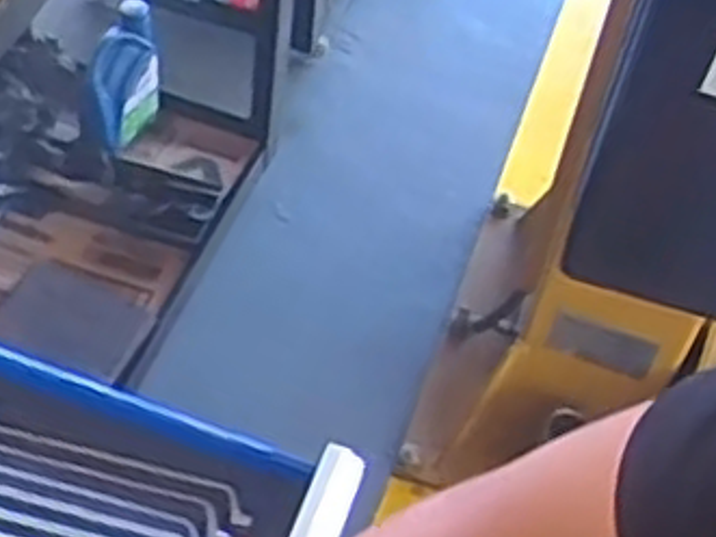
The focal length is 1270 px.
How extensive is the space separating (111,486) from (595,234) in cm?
43.4

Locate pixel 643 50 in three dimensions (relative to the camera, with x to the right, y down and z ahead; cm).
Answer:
(18.3, -13.9, 82.5)

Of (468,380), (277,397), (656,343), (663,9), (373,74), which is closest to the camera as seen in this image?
(663,9)

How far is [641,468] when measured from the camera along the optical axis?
0.41m

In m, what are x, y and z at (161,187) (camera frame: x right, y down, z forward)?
(-0.264, -0.109, 1.688)

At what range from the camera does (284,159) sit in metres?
1.84

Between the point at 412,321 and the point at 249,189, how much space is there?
0.30m

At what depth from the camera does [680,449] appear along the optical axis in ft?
1.32

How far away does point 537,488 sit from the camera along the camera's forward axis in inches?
17.94

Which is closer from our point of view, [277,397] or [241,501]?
[241,501]

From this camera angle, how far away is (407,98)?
1994 millimetres

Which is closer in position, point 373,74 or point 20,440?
point 20,440

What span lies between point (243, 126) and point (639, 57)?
40.31 inches

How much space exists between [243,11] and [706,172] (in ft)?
3.51

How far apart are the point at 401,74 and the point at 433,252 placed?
32.2 cm

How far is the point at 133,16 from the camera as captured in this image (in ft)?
5.52

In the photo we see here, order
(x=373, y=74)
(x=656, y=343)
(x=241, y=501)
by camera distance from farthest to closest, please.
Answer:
(x=373, y=74)
(x=656, y=343)
(x=241, y=501)

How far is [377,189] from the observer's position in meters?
1.89

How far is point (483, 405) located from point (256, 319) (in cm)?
41.4

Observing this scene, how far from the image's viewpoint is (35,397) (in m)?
0.73

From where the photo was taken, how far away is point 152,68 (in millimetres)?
1730

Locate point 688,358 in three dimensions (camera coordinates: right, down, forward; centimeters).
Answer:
(38.1, 10.4, 149.1)

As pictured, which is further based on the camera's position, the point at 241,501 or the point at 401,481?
the point at 401,481
